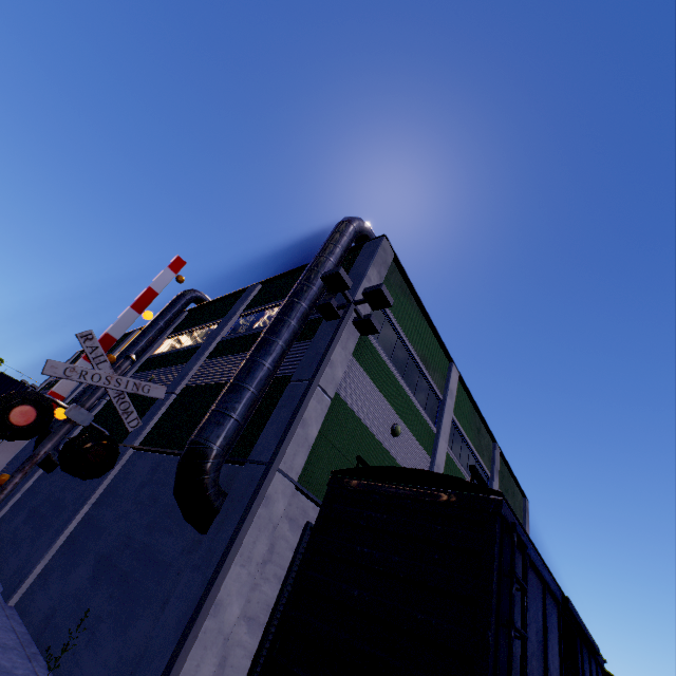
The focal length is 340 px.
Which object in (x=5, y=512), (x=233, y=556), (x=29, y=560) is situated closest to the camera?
(x=233, y=556)

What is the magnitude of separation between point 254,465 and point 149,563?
10.9 ft

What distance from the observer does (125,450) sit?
1266 centimetres

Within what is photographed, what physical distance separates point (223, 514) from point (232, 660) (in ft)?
8.58

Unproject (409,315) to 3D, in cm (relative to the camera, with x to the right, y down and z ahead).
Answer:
(318, -101, 1506)

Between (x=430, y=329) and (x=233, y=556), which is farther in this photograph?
(x=430, y=329)

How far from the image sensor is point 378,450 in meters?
11.7

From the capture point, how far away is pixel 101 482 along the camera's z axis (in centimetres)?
1186

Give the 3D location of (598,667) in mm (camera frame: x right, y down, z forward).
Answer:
(7426, 9385, 9641)

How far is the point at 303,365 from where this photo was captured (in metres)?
10.1

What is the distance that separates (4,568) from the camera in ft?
38.2

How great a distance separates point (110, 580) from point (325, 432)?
6.31 metres

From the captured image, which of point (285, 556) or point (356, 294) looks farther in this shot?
point (356, 294)

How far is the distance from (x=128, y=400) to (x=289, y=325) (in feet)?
15.9

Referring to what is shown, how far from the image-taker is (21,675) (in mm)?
6602

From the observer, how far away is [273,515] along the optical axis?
25.0 ft

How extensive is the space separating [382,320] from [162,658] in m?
10.9

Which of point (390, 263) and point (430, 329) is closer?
point (390, 263)

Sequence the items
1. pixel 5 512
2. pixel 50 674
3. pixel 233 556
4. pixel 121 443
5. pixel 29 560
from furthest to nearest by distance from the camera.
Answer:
pixel 5 512, pixel 121 443, pixel 29 560, pixel 50 674, pixel 233 556

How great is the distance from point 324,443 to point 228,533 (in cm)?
338

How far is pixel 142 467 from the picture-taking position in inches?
452

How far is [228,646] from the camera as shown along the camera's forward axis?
662 centimetres

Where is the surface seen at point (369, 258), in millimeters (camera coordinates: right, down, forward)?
(1204, -3082, 13062)
